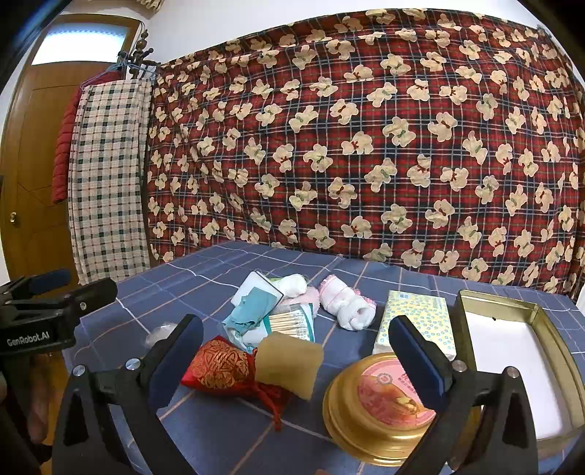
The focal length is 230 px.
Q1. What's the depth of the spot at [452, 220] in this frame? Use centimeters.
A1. It's about 43.6 centimeters away.

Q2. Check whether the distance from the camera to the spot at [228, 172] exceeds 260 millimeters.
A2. yes

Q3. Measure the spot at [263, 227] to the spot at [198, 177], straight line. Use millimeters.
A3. Roughly 341 millimeters in a straight line.

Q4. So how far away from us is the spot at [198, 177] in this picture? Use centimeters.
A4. Estimated at 74.9 centimeters.

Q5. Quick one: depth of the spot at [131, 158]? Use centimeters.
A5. I'd estimate 72.4 centimeters.

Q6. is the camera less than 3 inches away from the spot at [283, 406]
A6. no

